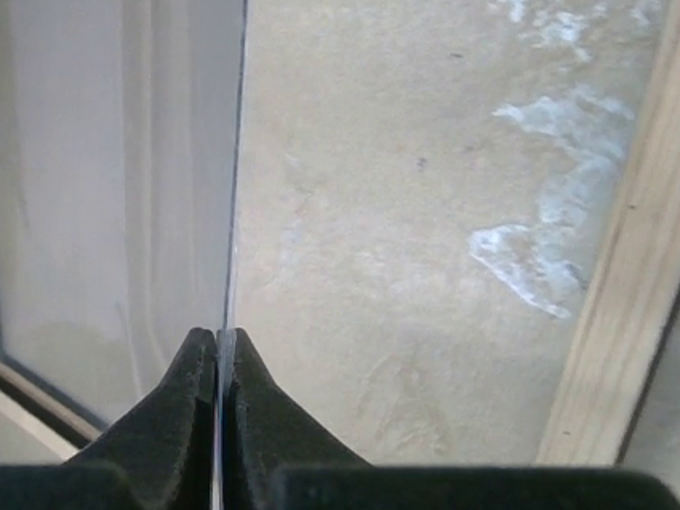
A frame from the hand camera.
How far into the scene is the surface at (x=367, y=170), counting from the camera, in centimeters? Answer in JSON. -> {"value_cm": 21.7}
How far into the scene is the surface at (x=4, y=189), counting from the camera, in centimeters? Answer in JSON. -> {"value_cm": 33.7}
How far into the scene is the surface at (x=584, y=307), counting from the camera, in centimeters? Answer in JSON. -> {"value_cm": 19.3}
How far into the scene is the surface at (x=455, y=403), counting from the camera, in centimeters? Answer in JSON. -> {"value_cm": 22.4}
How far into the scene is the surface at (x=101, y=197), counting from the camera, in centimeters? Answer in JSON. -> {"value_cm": 29.4}
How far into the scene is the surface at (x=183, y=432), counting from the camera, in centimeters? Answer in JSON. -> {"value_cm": 8.5}
